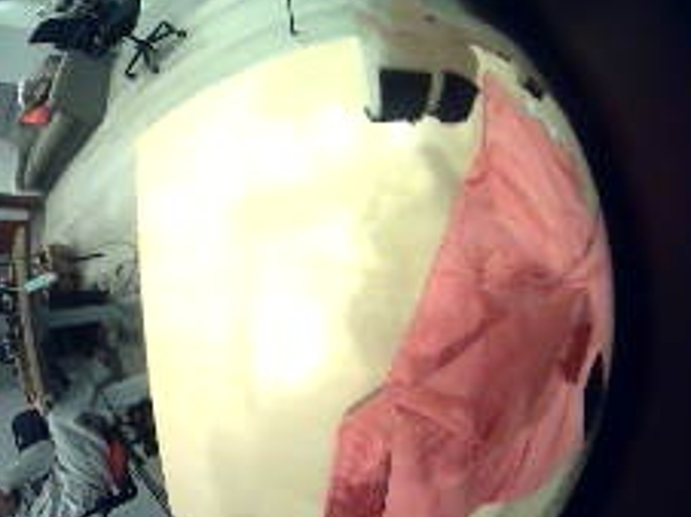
Where along the depth axis is the surface at (77, 221), counting from the camera?
Answer:
122.8 centimeters
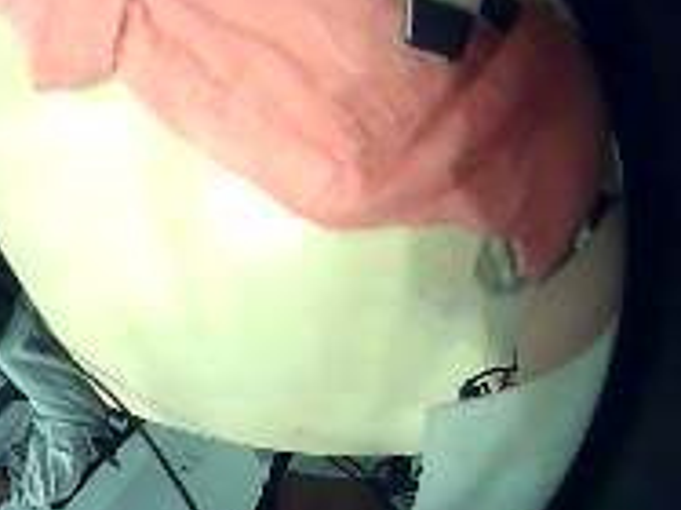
Where along the depth axis is the surface at (344, 304), counting from the camera?
Answer:
13.8 centimeters
